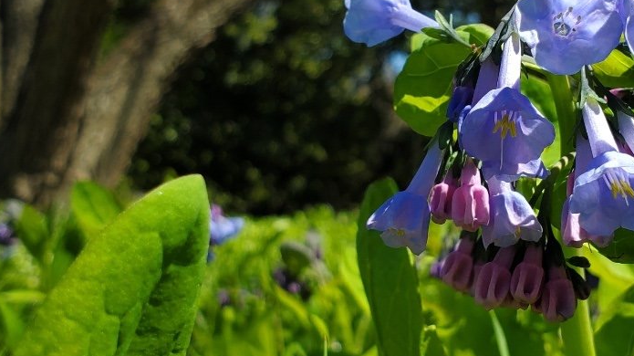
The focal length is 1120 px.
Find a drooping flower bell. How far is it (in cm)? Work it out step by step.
Position in the image: (506, 124)
Edge pixels: (505, 43), (507, 179)
Span in the image = sqrt((507 - 505)^2 + (179 - 43)^2) = 136 px
Actual span ≈ 2.5 cm
Distance from the camera = focal length * actual span / span in the image = 1120 * 2.5 / 136 = 20.6 cm
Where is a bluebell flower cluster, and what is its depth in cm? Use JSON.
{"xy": [612, 130], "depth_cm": 22.1}
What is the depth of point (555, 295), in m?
0.21
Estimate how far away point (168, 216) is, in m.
0.18
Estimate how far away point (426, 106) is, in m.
0.25
